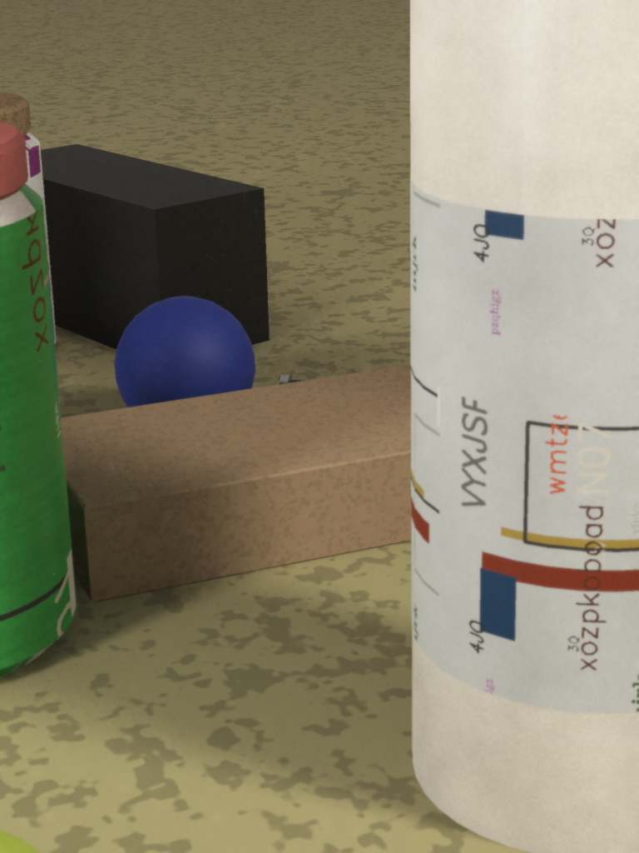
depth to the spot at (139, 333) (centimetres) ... 63.2
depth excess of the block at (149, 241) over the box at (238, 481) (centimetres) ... 20.2
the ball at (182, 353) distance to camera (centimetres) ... 62.4
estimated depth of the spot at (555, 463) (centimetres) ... 35.1
